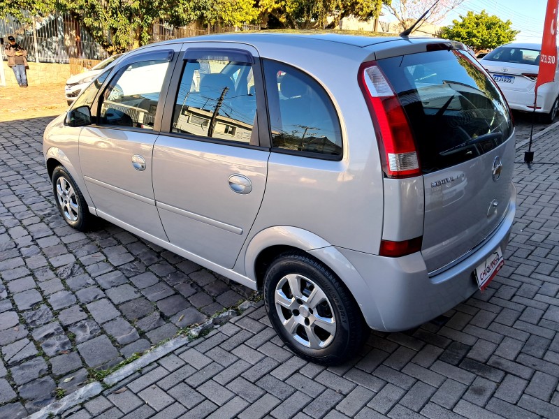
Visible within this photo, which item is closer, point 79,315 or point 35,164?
point 79,315

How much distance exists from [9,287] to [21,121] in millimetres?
8099

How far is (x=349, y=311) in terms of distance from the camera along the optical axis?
2730 mm

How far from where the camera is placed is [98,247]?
15.5ft

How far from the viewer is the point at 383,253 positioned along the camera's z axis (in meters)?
2.51

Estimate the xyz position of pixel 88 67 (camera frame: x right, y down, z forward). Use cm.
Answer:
(-732, -545, 1909)

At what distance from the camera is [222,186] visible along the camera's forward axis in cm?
316

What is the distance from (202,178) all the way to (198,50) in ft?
3.02

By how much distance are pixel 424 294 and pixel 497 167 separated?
3.18 ft

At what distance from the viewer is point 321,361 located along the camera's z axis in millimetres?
2975

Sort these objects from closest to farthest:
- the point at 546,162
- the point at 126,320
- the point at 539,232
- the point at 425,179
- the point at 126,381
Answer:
the point at 425,179 → the point at 126,381 → the point at 126,320 → the point at 539,232 → the point at 546,162

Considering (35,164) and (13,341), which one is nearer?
(13,341)

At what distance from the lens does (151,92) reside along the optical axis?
376 centimetres

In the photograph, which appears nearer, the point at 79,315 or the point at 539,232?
the point at 79,315

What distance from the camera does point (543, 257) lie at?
435cm

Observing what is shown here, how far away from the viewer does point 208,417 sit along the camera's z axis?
2.65 m

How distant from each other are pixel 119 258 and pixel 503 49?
957 cm

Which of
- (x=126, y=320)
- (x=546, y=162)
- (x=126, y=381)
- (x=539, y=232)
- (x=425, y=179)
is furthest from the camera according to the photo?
(x=546, y=162)

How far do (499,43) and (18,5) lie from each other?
3416 centimetres

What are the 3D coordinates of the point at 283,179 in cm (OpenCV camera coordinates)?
(2, -17, 282)

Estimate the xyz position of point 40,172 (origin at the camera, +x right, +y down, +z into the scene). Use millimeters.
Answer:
(-3385, -519, 7051)

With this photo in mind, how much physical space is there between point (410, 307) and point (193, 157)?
5.53 ft

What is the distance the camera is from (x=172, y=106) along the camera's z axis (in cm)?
356
